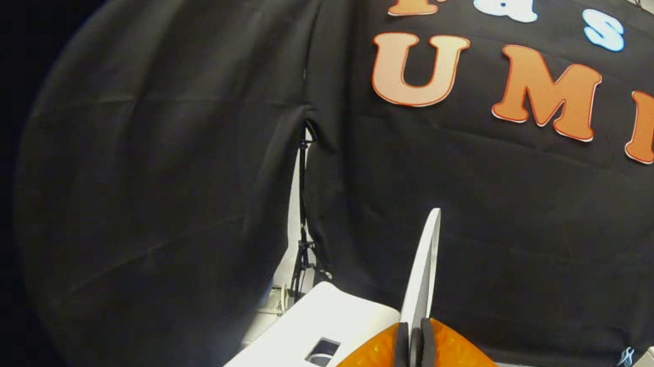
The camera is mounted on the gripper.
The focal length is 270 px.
**Question:** what is distance between the black cloth wall located at column 542, row 237 and the white toilet tank located at column 287, row 347
Roughly is fine. Use a full sentence.
**Answer:** Measured in 3D, the distance from the black cloth wall located at column 542, row 237 to the white toilet tank located at column 287, row 347 is 101 centimeters.

**Question:** distance from the surface at column 586, row 364 to the surface at column 334, row 185? Roughly is fine. Use a full sentence.
**Answer:** A straight line from the surface at column 586, row 364 to the surface at column 334, row 185 would be 196 centimeters long.

**Question:** So how far away from us is the surface at column 632, row 301 in this picture? Roughly is fine. Use a full sentence.
**Answer:** The surface at column 632, row 301 appears at a camera distance of 52 centimeters.

